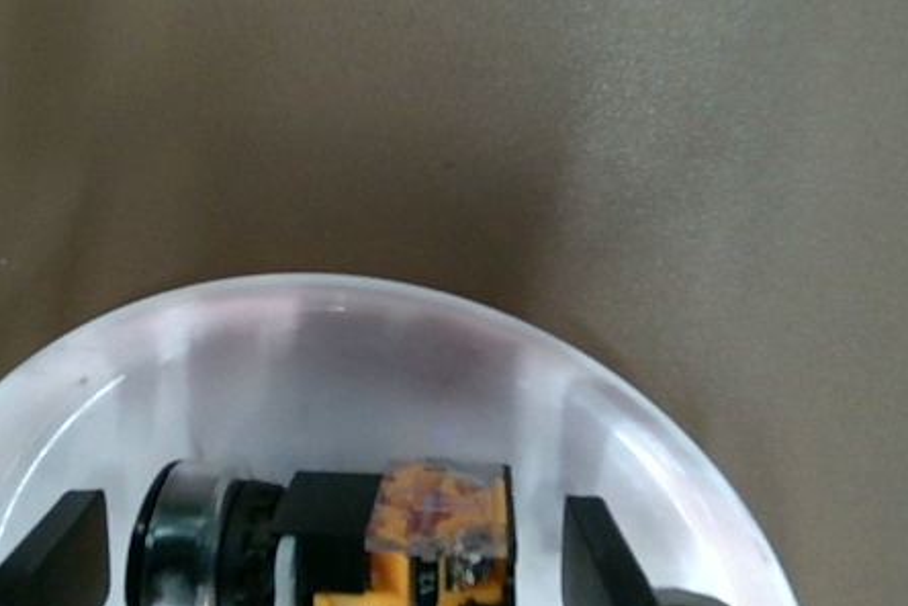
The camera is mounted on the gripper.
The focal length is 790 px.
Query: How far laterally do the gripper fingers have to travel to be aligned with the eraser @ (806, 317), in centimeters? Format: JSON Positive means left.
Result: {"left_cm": null}
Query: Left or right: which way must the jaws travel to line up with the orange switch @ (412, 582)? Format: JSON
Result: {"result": "right"}
